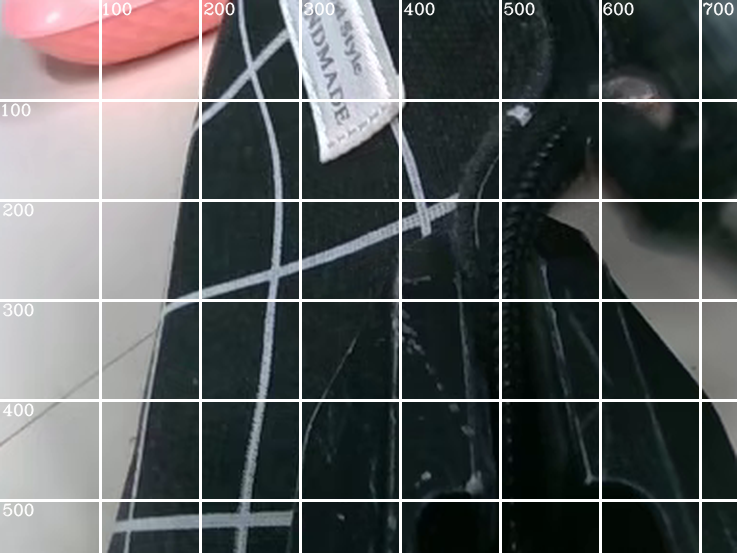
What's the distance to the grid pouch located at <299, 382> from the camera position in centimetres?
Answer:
12.5
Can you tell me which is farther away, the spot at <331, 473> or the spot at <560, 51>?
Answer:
spot at <560, 51>
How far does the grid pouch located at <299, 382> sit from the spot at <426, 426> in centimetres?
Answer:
6.4
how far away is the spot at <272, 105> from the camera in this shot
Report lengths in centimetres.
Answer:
14.9
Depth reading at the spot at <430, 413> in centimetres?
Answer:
6.4
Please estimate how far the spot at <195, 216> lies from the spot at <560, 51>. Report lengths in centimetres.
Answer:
9.8
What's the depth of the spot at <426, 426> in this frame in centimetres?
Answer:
6.3
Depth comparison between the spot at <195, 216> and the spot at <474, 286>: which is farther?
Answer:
spot at <195, 216>
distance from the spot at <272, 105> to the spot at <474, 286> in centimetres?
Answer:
8.7
